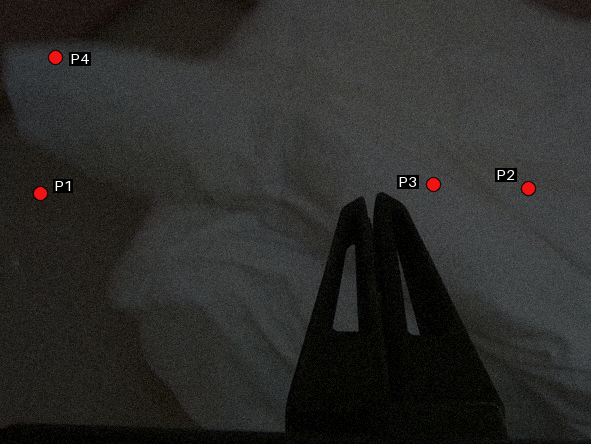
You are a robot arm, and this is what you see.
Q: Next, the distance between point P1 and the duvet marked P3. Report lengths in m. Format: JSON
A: {"result_m": 1.092}
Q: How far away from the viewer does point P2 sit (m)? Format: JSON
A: {"result_m": 0.558}
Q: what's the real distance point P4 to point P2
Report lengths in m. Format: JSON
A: {"result_m": 0.629}
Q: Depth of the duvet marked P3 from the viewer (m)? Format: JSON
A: {"result_m": 0.393}
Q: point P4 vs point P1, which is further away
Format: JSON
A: {"result": "point P1"}
